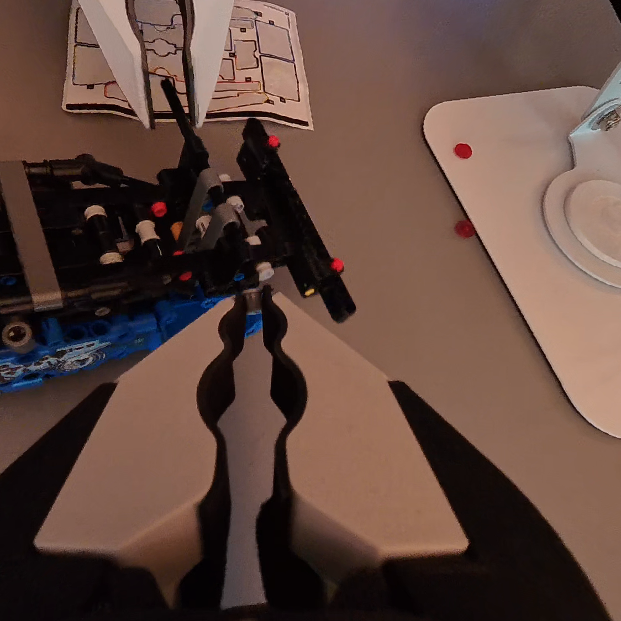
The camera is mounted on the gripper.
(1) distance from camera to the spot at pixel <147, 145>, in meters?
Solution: approx. 0.243 m
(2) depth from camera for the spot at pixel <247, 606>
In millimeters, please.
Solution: approx. 162 mm
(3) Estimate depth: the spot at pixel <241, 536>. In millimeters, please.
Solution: approx. 172 mm
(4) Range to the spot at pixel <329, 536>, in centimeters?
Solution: approx. 6.6 cm
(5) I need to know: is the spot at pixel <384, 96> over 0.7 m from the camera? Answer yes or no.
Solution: no
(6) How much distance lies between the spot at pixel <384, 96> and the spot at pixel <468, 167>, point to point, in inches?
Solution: approx. 2.9 in
